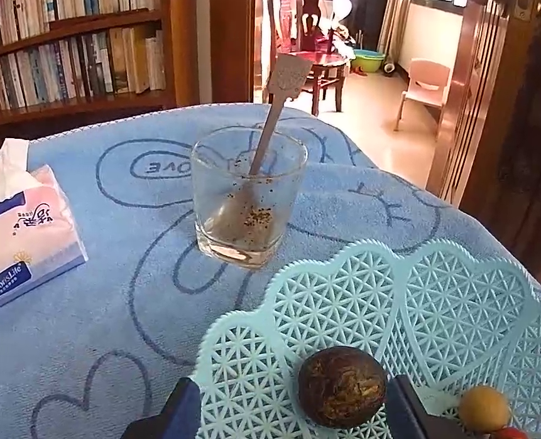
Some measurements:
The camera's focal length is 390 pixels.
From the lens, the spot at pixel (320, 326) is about 182 millimeters away.
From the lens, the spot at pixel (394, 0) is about 3705 millimeters away.
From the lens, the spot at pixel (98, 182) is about 329 millimeters away.
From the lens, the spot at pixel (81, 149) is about 350 millimeters away.
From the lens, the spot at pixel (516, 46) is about 448 millimeters away.
